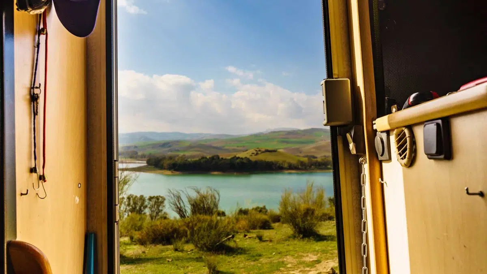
- Estimate how far from the lens the red object at pixel (x=45, y=96) is.
- 83.6 cm
- For my depth test, please say which of the hanging rope at pixel (x=36, y=104) and the spot at pixel (x=276, y=191) is the farther object.
- the spot at pixel (x=276, y=191)
- Estimate depth: the spot at pixel (x=371, y=111).
- 89.4 cm
- The hanging rope at pixel (x=36, y=104) is how far from the red object at pixel (x=45, y=96)?
- 3.2 cm
- I want to know how far the spot at pixel (x=282, y=175) is from the camera.
- 123.5 cm
- distance from camera to the spot at pixel (x=99, y=231)?
- 101.4 cm
